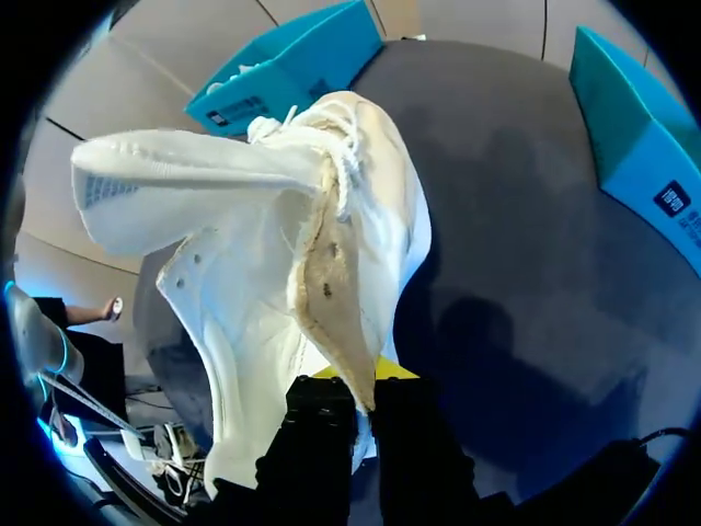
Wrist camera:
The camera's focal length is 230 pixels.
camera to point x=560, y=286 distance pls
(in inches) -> about 6.5 in
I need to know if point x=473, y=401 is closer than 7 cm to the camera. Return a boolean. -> false
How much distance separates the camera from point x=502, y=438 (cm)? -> about 14.9 cm
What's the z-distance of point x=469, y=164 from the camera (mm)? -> about 219 mm
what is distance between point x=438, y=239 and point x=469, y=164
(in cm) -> about 9.8 cm
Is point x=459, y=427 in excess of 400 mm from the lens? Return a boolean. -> false
